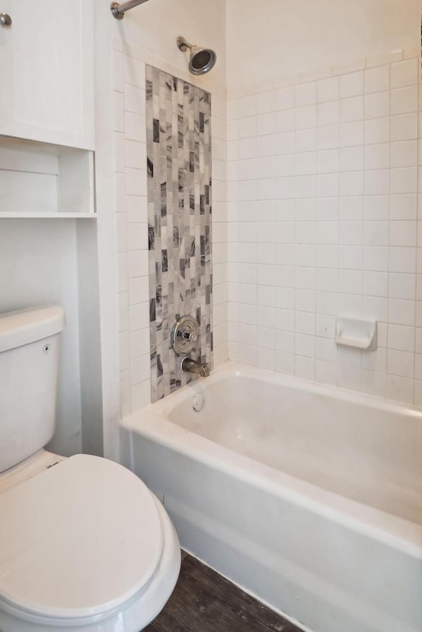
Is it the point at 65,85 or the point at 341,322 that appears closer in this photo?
the point at 65,85

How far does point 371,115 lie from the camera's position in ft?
5.49

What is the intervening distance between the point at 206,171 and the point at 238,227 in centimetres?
32

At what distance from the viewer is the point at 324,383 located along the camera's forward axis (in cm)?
195

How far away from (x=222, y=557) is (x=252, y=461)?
40 centimetres

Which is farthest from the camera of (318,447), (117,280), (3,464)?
(318,447)

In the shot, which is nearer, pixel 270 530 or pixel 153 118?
pixel 270 530

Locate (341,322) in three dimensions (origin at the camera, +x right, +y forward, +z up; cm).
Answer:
(59, 186, -3)

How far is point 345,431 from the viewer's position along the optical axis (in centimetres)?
184

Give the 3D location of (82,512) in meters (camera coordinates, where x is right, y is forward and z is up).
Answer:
(-0.32, 1.07, -0.50)

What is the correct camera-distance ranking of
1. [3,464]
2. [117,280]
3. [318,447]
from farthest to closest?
[318,447], [117,280], [3,464]

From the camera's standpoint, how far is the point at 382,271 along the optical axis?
5.66 feet

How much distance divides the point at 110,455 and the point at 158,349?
18.5 inches

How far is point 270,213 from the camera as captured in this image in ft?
6.64

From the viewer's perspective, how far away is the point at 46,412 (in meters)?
1.38

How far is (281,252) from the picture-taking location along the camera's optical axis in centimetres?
201

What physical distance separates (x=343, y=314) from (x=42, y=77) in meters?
1.43

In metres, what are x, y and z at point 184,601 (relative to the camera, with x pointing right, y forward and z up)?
(-0.09, 1.40, -0.96)

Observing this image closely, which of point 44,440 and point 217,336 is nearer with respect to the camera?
point 44,440

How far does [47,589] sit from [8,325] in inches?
27.4

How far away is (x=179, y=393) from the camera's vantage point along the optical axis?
6.26 feet

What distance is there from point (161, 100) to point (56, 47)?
542mm

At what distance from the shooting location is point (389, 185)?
5.45 feet
